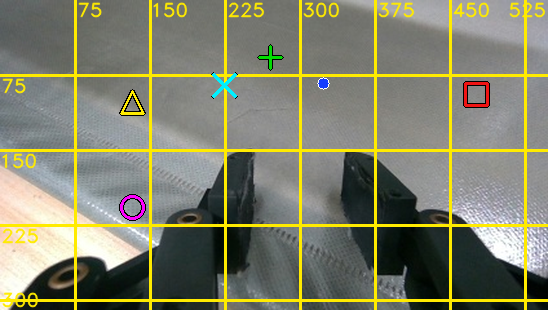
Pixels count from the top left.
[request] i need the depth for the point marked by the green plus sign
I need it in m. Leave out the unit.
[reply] 0.174
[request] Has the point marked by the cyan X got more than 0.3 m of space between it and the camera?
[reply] no
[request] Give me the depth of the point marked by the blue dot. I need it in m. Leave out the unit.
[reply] 0.159
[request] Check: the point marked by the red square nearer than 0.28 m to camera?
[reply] yes
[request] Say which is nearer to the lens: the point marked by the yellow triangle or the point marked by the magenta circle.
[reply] point marked by the magenta circle
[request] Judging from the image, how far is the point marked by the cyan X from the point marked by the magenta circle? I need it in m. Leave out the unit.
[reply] 0.084
